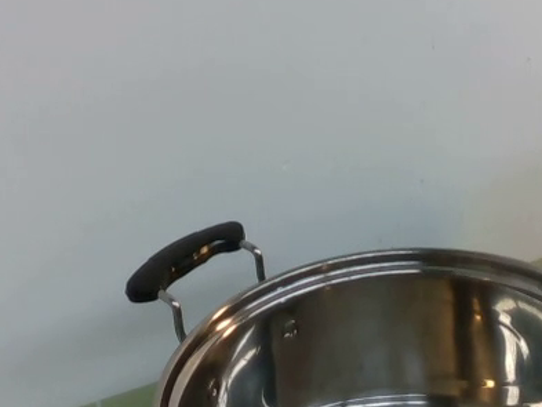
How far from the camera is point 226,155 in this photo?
583 mm

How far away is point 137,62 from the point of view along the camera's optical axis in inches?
21.06

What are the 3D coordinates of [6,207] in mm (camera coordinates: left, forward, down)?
(171, 550, 3)

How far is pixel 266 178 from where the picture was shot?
23.71 inches

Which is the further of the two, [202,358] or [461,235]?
[461,235]

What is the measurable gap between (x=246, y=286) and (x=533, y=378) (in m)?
0.241

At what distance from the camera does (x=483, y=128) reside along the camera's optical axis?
64.3 cm

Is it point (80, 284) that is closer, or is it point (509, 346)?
point (509, 346)

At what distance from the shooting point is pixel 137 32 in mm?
527

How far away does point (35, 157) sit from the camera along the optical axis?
54.2 centimetres

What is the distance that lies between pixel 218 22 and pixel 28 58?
11.9cm

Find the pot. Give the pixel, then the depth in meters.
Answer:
(411, 398), 0.503 meters

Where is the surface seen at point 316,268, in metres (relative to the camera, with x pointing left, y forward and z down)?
(-0.026, 0.475, 0.037)

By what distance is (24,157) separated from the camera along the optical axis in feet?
1.770

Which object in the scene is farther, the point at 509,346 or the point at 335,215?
the point at 335,215

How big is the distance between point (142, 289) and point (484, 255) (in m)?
0.193

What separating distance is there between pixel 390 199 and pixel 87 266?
0.233 meters

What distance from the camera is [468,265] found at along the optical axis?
1.551 feet

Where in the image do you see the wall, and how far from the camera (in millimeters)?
[288,39], 560 millimeters
